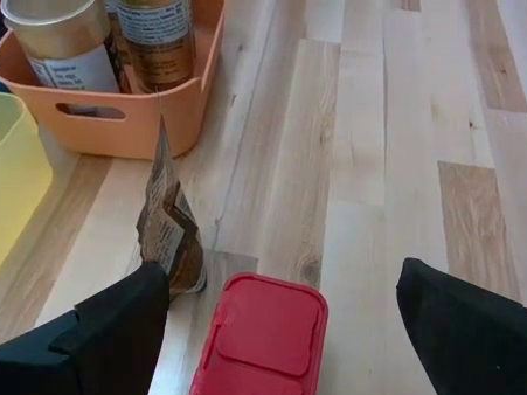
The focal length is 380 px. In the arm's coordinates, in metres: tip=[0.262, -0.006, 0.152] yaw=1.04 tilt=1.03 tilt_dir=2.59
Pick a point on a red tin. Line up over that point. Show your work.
Red tin: at (258, 350)
Where the gripper would land: (269, 349)
Offset right in the image ≈ -0.004 m
Offset up in the image ≈ 0.000 m
Image right, in the arm's axes = (cos(yaw), sin(yaw)) = (cos(1.04), sin(1.04)) = (0.506, 0.862)
Image up, in the arm's axes = (-sin(yaw), cos(yaw)) = (-0.862, 0.506)
Move = offset right × image right + offset up × image up = -0.004 × (0.506, 0.862) + 0.000 × (-0.862, 0.506) = (-0.002, -0.003) m
Goal = tip + move = (0.262, -0.006) + (-0.002, -0.003) = (0.260, -0.009) m
Distance to move = √((-0.002)² + (-0.003)²) = 0.004 m
Already lined up (within 0.02 m)? 0.004 < 0.02, so yes
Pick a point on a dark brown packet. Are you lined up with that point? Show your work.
Dark brown packet: at (166, 228)
Where the gripper would land: (269, 349)
Offset right in the image ≈ -0.054 m
Offset up in the image ≈ 0.069 m
Image right, in the arm's axes = (cos(yaw), sin(yaw)) = (cos(1.04), sin(1.04)) = (0.506, 0.862)
Image up, in the arm's axes = (-sin(yaw), cos(yaw)) = (-0.862, 0.506)
Move = offset right × image right + offset up × image up = -0.054 × (0.506, 0.862) + 0.069 × (-0.862, 0.506) = (-0.087, -0.012) m
Goal = tip + move = (0.262, -0.006) + (-0.087, -0.012) = (0.175, -0.018) m
Distance to move = √((-0.087)² + (-0.012)²) = 0.088 m
Lined up (within 0.02 m)? 0.088 ≥ 0.02, so no
